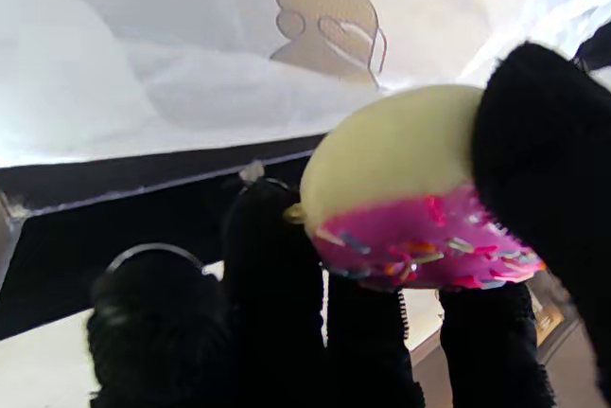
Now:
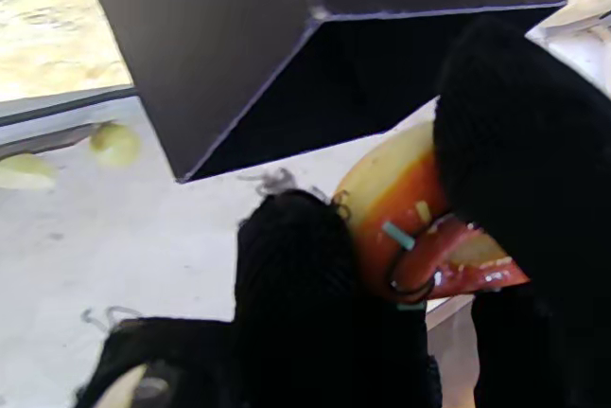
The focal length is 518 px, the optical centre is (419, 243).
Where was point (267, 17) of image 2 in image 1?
out of view
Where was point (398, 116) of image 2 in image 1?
hidden
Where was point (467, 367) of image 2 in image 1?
out of view
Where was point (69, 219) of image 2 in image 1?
out of view
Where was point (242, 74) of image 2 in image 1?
out of view
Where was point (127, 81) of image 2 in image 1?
out of view
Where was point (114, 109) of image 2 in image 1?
out of view
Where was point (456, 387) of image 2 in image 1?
out of view
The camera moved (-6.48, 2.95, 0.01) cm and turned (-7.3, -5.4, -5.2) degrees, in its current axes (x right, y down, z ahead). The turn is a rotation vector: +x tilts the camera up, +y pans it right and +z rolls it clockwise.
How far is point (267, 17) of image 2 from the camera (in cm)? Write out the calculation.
Match in image 1: out of view, so can't triangulate
Estimated depth ≈ 15.7 cm
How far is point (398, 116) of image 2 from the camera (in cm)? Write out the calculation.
Match in image 1: hidden, so can't triangulate
Estimated depth ≈ 33.0 cm
